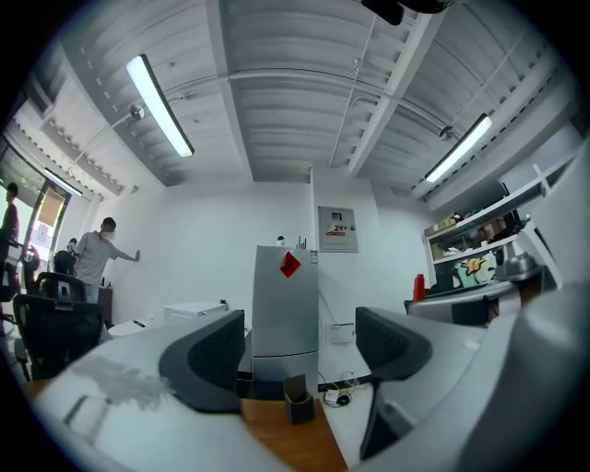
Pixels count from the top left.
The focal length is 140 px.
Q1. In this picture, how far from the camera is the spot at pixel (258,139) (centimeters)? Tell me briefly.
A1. Seen from the camera, the spot at pixel (258,139) lies at a depth of 147.1 centimeters.

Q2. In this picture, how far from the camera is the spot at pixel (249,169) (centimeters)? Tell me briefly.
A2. Seen from the camera, the spot at pixel (249,169) lies at a depth of 171.1 centimeters.

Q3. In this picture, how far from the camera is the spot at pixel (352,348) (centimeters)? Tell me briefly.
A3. Seen from the camera, the spot at pixel (352,348) lies at a depth of 116.0 centimeters.

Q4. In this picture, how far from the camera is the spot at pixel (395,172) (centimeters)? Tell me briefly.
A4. Seen from the camera, the spot at pixel (395,172) lies at a depth of 185.1 centimeters.

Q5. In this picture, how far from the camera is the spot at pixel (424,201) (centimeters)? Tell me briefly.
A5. Seen from the camera, the spot at pixel (424,201) lies at a depth of 217.1 centimeters.

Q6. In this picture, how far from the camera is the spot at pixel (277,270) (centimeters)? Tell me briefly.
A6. Seen from the camera, the spot at pixel (277,270) lies at a depth of 100.3 centimeters.

